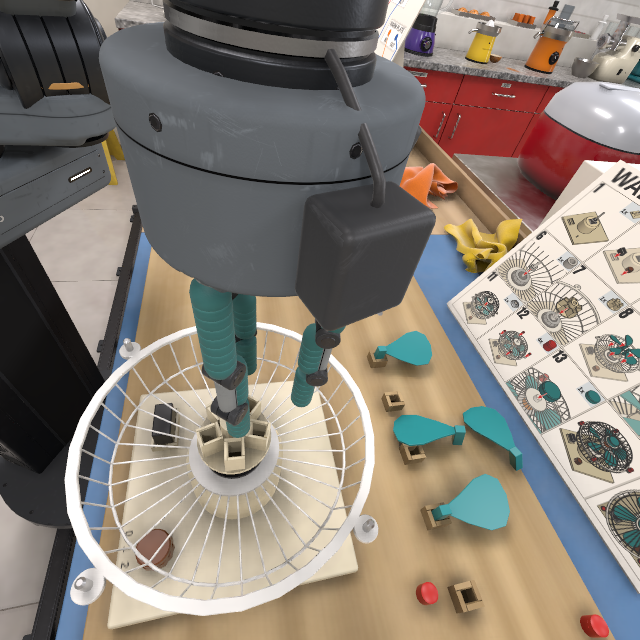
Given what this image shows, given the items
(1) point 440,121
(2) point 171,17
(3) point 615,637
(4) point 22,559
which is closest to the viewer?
(2) point 171,17

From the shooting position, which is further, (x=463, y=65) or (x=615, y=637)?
(x=463, y=65)

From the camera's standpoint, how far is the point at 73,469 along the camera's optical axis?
0.26 m

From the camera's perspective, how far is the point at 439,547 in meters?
0.36

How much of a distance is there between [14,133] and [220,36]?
1.412 feet

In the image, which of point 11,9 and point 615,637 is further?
point 615,637

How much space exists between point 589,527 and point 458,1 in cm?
295.9

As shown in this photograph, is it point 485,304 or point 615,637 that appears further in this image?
point 485,304

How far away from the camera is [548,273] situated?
510 millimetres

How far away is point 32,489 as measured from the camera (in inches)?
34.04

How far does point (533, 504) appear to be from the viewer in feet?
1.33

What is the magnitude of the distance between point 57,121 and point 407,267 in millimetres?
446

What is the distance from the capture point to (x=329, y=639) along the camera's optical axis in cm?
30.1

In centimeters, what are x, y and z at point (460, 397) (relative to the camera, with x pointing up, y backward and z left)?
(-10.7, -48.9, -19.4)

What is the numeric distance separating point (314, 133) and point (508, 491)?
46.2 cm

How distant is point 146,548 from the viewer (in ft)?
0.98

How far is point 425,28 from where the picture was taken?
193.7 cm

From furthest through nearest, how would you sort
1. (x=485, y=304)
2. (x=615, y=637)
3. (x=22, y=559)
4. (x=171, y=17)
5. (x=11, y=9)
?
1. (x=22, y=559)
2. (x=485, y=304)
3. (x=615, y=637)
4. (x=11, y=9)
5. (x=171, y=17)

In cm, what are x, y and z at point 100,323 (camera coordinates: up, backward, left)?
(-1.5, -152.4, 94.4)

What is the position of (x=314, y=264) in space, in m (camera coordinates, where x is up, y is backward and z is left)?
(0.015, -0.099, 0.002)

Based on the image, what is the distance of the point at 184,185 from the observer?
0.10m

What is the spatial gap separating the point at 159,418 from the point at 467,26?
2.92 metres

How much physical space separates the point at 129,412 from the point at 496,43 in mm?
3050
